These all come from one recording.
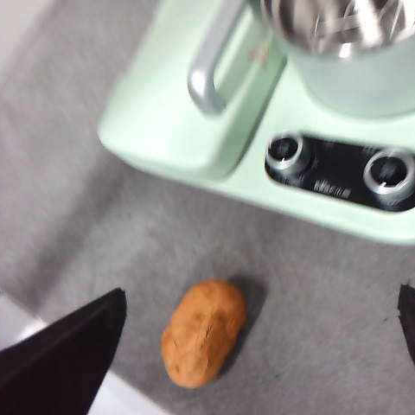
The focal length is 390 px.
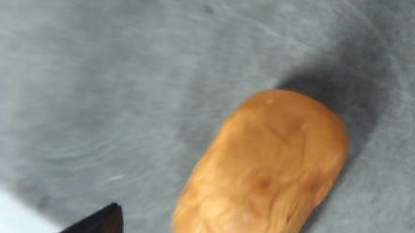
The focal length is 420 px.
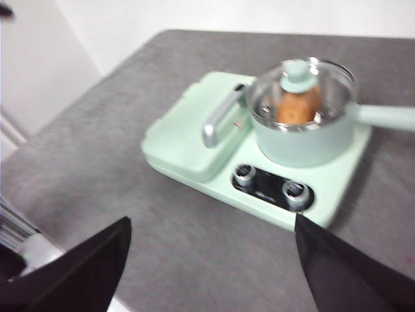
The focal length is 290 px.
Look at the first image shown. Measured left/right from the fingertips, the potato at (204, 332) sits 5 centimetres left.
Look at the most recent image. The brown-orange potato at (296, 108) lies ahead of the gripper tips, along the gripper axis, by 32 centimetres.
